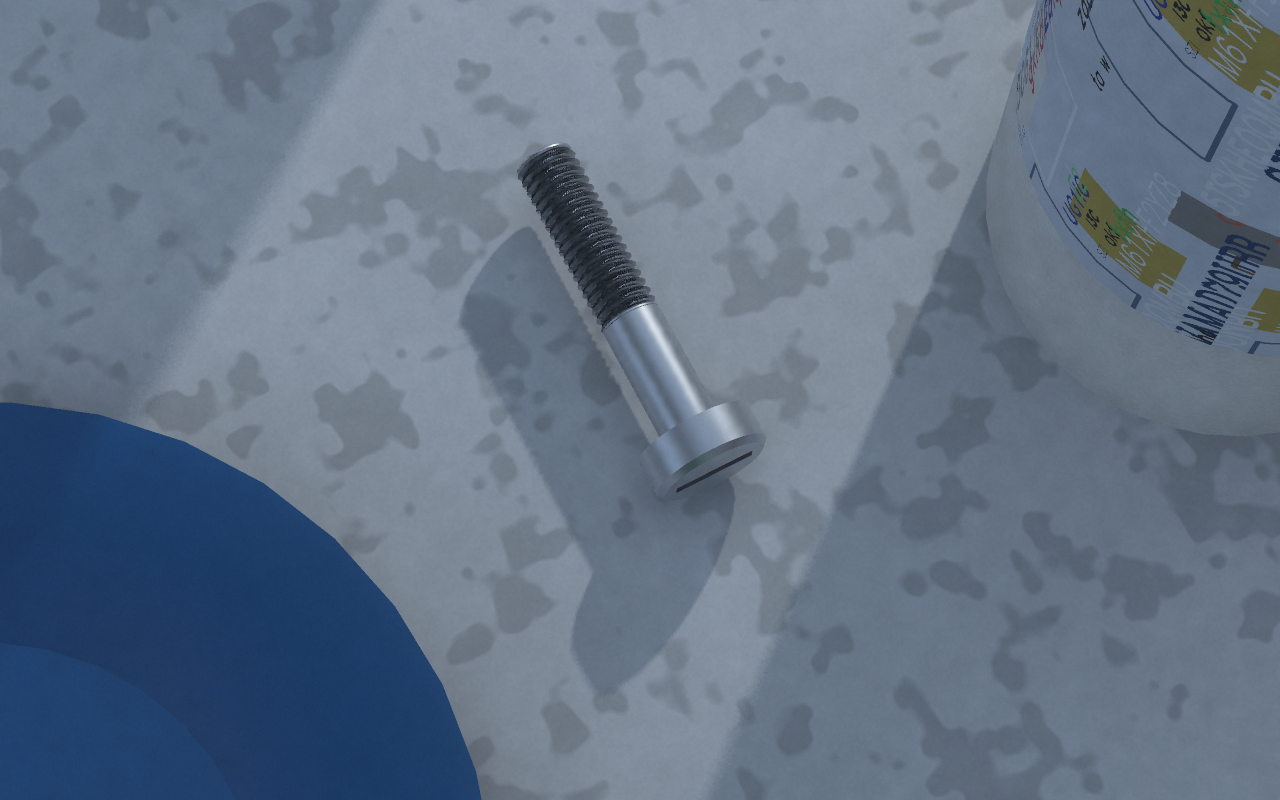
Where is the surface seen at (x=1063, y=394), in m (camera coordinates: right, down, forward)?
(0.066, -0.001, 0.432)

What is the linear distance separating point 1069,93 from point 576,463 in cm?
10.5

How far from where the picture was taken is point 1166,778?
41.4cm

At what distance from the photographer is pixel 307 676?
0.408 m

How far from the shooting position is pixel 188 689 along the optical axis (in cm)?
41.3

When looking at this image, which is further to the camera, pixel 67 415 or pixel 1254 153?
pixel 67 415

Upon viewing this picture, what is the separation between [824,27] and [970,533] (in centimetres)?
8.8

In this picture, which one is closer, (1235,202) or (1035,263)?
(1235,202)

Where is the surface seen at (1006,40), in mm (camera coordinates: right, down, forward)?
(60, -59, 450)

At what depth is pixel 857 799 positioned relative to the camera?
41.4 centimetres

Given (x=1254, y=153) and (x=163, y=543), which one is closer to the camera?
(x=1254, y=153)

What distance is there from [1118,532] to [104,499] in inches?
6.11

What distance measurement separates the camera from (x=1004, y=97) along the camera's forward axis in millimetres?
447

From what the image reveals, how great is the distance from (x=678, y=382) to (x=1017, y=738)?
0.244 ft

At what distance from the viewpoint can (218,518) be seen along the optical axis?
413 mm

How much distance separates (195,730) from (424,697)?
37 millimetres

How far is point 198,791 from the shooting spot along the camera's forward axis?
411mm

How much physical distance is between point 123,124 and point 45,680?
0.093m

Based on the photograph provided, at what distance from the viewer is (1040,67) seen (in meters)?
0.380

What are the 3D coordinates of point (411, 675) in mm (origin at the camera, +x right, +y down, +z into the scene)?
(-34, 40, 404)

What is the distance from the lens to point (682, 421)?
416mm
